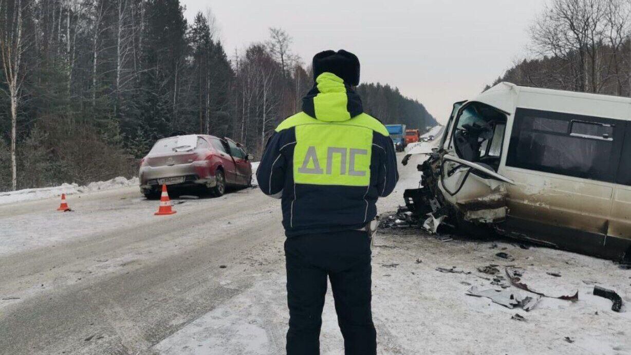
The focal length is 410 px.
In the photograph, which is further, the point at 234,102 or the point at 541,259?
the point at 234,102

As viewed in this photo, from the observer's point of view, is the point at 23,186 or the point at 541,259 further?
the point at 23,186

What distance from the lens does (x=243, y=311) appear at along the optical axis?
3537mm

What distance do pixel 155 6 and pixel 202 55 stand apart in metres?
6.28

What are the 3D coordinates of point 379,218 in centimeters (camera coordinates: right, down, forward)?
(124, 80, 798)

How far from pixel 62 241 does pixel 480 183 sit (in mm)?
6196

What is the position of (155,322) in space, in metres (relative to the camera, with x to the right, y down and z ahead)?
(-1.29, 1.17, 3.32)

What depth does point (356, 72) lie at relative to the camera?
7.69 feet

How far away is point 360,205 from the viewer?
2.22m

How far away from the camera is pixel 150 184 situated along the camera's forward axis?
9.90 metres

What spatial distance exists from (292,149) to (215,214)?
6.61m

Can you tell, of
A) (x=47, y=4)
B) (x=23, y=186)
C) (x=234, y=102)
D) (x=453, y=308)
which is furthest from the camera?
(x=234, y=102)

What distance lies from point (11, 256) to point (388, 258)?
16.1 feet

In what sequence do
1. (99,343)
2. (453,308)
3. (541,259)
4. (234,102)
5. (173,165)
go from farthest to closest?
(234,102)
(173,165)
(541,259)
(453,308)
(99,343)

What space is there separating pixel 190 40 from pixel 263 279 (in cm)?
4119

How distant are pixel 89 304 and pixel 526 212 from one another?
213 inches

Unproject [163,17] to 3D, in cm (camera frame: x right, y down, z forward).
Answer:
(-1435, -1510, 3891)

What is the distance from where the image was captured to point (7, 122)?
21375 millimetres

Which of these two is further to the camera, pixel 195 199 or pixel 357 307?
pixel 195 199

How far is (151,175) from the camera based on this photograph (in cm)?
981

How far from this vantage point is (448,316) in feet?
11.6

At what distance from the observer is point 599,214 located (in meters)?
5.40

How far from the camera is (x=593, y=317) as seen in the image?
3.65 m
